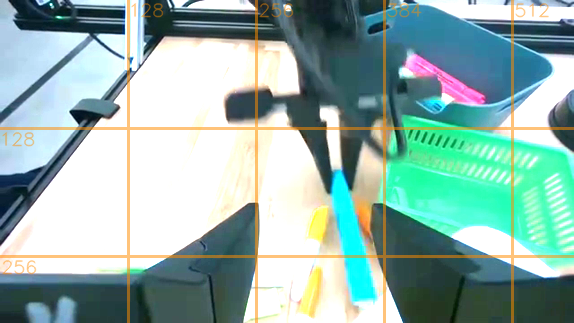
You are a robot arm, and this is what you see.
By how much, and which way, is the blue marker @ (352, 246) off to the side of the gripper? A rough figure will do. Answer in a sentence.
The side-to-side move that centers the gripper on the blue marker @ (352, 246) is 4 cm to the right.

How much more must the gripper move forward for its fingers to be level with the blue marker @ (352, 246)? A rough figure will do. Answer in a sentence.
The remaining forward travel before the fingers are even with the blue marker @ (352, 246) is 9 cm.

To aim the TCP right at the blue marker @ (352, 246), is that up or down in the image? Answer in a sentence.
To aim directly at the blue marker @ (352, 246), the end effector must shift, in its own camera frame, down.

